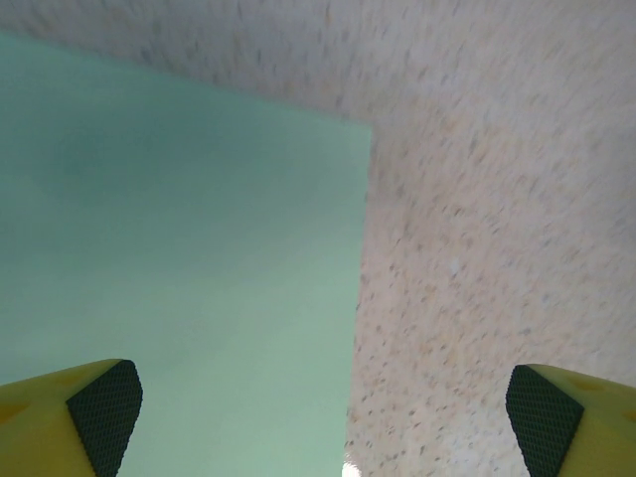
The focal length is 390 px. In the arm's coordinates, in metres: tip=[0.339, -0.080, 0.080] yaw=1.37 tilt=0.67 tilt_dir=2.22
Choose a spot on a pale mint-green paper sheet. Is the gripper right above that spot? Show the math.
Pale mint-green paper sheet: pixel (182, 218)
Where the gripper would land: (241, 323)
Offset right in the image: about -0.024 m
Offset up in the image: about 0.043 m
Image right, in the arm's axes = (cos(yaw), sin(yaw)) = (cos(1.37), sin(1.37)) = (0.199, 0.980)
Image up, in the arm's axes = (-sin(yaw), cos(yaw)) = (-0.980, 0.199)
Move = offset right * image right + offset up * image up = -0.024 * (0.199, 0.980) + 0.043 * (-0.980, 0.199) = (-0.047, -0.015) m
Target = tip + move = (0.339, -0.080) + (-0.047, -0.015) = (0.292, -0.095) m
Length of the move = sqrt((-0.047)^2 + (-0.015)^2) = 0.049 m
Lined up (within 0.02 m)? 0.049 >= 0.02, so no
